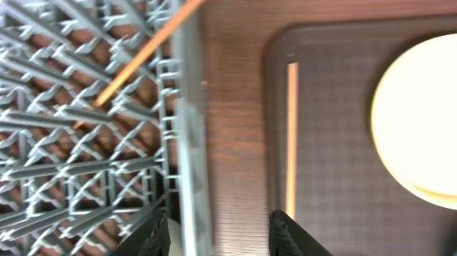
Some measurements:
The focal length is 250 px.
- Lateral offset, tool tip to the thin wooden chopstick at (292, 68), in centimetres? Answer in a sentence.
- It's 9.2 centimetres to the right.
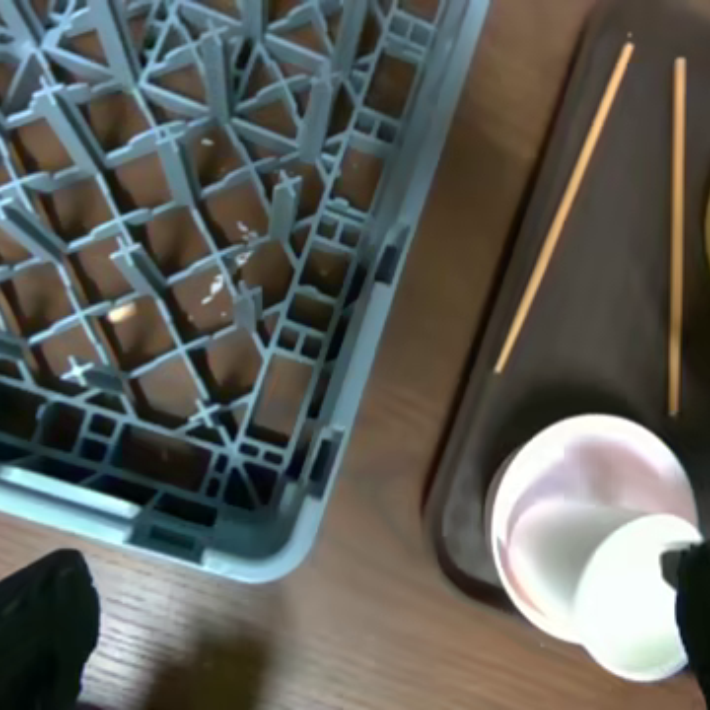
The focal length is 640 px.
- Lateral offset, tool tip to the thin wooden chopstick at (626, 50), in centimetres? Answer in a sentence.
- It's 16.3 centimetres to the right.
